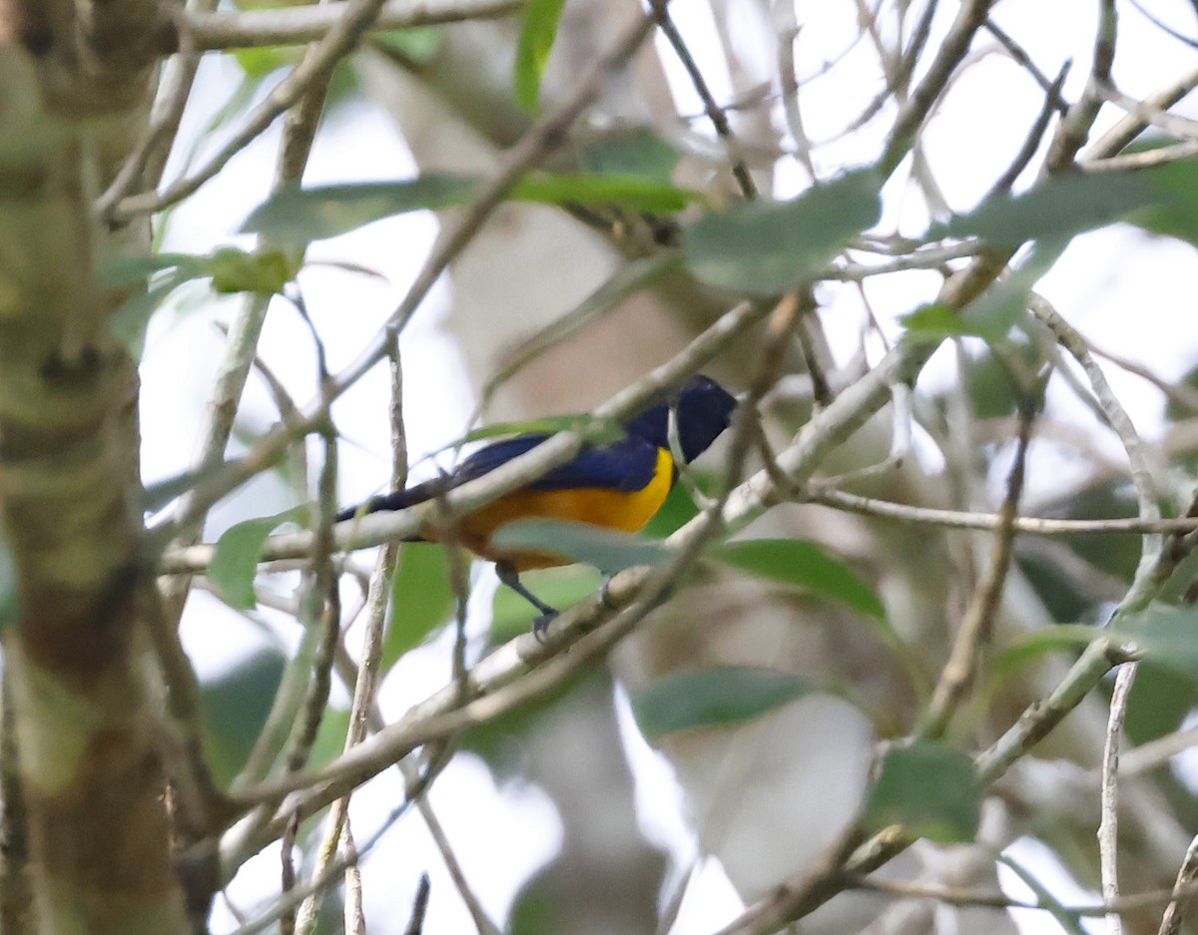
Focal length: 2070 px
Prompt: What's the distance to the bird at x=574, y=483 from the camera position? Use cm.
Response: 53.8 cm

